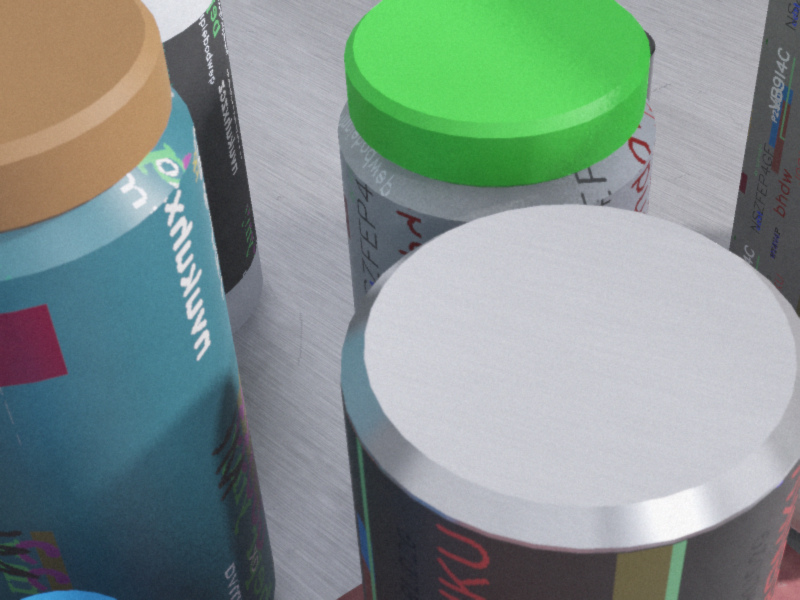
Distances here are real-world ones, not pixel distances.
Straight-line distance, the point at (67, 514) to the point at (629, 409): 0.100 meters.
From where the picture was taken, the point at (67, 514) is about 0.231 meters away.
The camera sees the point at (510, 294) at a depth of 0.214 meters.
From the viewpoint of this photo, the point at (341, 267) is 0.389 meters away.
